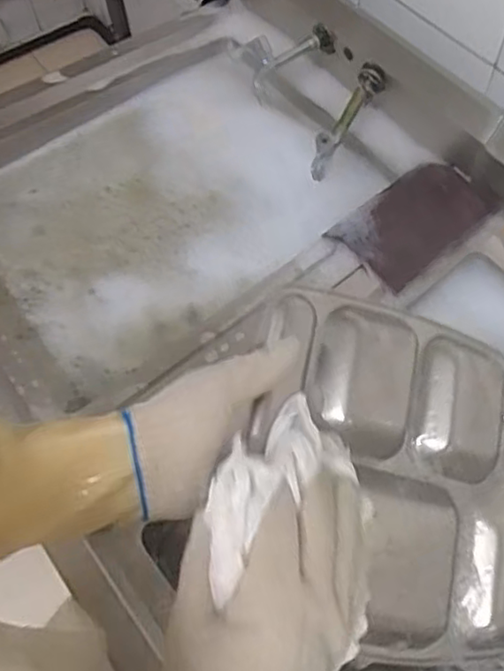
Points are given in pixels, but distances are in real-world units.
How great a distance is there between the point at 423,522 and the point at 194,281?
509 mm

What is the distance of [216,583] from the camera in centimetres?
43.5

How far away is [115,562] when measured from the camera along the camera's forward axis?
0.771 m

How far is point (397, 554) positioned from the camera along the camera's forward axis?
52.7 centimetres

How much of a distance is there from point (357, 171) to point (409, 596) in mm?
632

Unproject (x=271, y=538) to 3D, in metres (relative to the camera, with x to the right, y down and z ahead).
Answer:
(0.014, 0.119, 0.432)

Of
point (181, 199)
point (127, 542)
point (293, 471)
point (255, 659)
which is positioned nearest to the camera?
point (255, 659)

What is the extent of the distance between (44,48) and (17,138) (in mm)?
1298

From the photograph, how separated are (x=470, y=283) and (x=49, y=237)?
61.3 centimetres

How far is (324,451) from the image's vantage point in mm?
490

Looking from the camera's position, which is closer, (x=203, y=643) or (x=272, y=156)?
(x=203, y=643)

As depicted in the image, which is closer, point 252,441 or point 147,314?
point 252,441

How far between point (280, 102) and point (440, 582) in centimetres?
75.4

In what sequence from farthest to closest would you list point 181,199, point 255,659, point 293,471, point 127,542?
1. point 181,199
2. point 127,542
3. point 293,471
4. point 255,659

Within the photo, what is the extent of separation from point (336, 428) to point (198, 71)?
2.664ft

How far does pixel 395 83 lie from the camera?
1000 millimetres

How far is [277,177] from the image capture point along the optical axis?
1008 millimetres

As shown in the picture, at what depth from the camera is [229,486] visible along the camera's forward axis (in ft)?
1.488

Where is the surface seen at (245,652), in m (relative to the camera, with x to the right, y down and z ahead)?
(-0.001, 0.174, 0.415)

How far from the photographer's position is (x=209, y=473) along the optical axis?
0.478 meters

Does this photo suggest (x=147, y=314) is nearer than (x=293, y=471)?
No

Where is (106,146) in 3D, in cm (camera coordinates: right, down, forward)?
(-23.3, -30.9, 104.8)

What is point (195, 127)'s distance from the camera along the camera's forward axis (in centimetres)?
107.1
